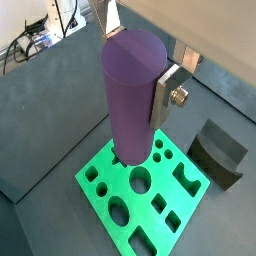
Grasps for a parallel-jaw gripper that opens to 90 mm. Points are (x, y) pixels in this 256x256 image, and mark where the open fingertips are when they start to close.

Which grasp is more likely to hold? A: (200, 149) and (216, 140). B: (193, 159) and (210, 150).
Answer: B

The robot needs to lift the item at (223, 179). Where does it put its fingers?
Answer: [[196, 164], [210, 151]]

